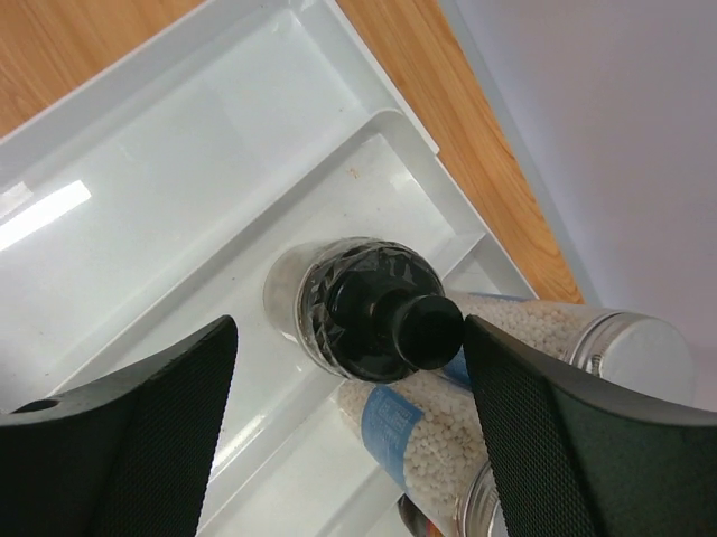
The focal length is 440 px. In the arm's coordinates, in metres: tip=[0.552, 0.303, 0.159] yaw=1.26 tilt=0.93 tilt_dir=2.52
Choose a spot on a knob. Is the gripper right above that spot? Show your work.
Knob: at (375, 308)
Where the gripper would land: (342, 323)
Offset right in the image ≈ 0.008 m
Offset up in the image ≈ 0.006 m
Image right, in the arm's axes = (cos(yaw), sin(yaw)) = (cos(1.26), sin(1.26)) = (0.306, 0.952)
Image up, in the arm's axes = (-sin(yaw), cos(yaw)) = (-0.952, 0.306)
Move = offset right × image right + offset up × image up = 0.008 × (0.306, 0.952) + 0.006 × (-0.952, 0.306) = (-0.003, 0.009) m
Target = tip + move = (0.552, 0.303) + (-0.003, 0.009) = (0.549, 0.312) m
Length of the move = √((-0.003)² + 0.009²) = 0.009 m
Lined up (within 0.02 m)? 0.009 < 0.02, so yes
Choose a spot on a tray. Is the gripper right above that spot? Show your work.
Tray: at (168, 145)
Where the gripper would land: (342, 323)
Offset right in the image ≈ -0.061 m
Offset up in the image ≈ 0.089 m
Image right, in the arm's axes = (cos(yaw), sin(yaw)) = (cos(1.26), sin(1.26)) = (0.306, 0.952)
Image up, in the arm's axes = (-sin(yaw), cos(yaw)) = (-0.952, 0.306)
Move = offset right × image right + offset up × image up = -0.061 × (0.306, 0.952) + 0.089 × (-0.952, 0.306) = (-0.103, -0.031) m
Target = tip + move = (0.552, 0.303) + (-0.103, -0.031) = (0.449, 0.272) m
Length of the move = √((-0.103)² + (-0.031)²) = 0.108 m
Lined up (within 0.02 m)? 0.108 ≥ 0.02, so no
